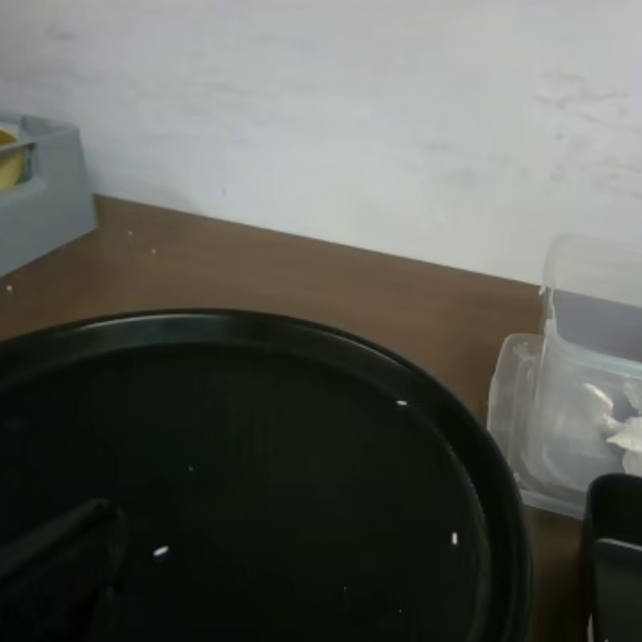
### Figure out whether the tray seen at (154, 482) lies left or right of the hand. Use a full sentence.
From the hand's current position, the tray seen at (154, 482) is to the left.

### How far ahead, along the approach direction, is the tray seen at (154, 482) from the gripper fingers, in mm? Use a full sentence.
The tray seen at (154, 482) lies ahead of the gripper tips, along the gripper axis, by 177mm.

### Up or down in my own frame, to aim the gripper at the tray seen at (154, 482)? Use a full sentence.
To aim directly at the tray seen at (154, 482), the end effector must shift, in its own frame, down.

